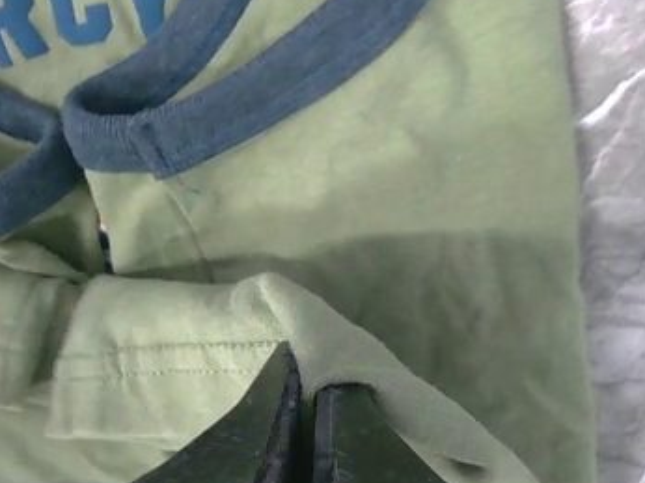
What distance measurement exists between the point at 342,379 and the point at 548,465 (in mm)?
97

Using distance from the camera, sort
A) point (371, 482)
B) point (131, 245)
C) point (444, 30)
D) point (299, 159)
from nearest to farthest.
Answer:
point (371, 482) → point (444, 30) → point (299, 159) → point (131, 245)

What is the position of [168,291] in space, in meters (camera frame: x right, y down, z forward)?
(-0.038, 0.012, 0.180)

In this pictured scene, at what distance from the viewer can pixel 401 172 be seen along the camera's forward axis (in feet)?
0.57

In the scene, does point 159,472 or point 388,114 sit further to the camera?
point 388,114

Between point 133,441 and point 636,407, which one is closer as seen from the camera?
point 636,407

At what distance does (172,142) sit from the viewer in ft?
0.58

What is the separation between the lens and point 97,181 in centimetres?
19.5

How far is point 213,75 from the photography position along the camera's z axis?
0.18 metres

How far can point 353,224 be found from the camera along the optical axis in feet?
0.60

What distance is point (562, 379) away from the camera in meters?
0.18

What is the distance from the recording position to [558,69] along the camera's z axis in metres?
0.16

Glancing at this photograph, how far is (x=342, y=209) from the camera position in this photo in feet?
0.60

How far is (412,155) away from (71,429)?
0.380ft

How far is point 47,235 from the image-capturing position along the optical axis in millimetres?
219

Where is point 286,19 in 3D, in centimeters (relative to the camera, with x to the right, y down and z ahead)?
(-0.8, -4.9, 16.5)

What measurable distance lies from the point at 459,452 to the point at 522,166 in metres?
0.07

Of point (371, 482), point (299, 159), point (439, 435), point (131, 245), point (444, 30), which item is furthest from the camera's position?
point (131, 245)

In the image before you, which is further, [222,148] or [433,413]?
[222,148]

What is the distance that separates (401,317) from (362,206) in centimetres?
3.1

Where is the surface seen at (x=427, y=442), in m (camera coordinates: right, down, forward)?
(0.020, 0.038, 0.137)

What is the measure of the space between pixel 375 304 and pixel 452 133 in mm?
49

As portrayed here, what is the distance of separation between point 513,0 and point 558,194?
4.4 centimetres
